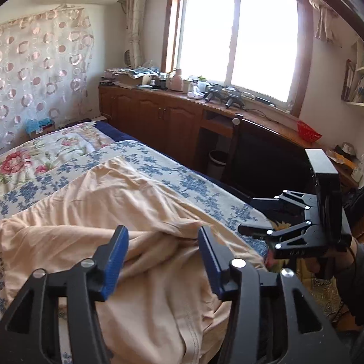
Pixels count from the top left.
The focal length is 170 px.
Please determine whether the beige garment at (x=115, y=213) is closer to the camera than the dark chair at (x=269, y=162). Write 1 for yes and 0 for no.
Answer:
1
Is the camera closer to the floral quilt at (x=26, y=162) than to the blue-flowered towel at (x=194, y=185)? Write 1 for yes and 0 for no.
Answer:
0
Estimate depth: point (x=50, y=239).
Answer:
I'd estimate 178 mm.
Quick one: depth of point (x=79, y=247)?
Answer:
It's roughly 189 mm from the lens.
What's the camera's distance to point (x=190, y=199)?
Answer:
Somewhere near 341 mm.
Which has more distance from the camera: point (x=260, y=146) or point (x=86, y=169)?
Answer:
My answer is point (x=260, y=146).
